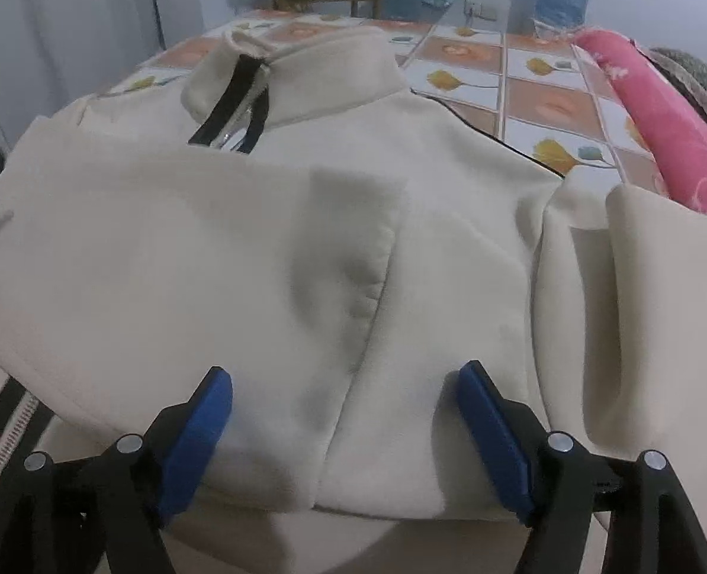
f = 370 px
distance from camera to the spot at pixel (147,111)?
23.3cm

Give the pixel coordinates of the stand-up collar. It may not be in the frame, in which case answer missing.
(300,77)

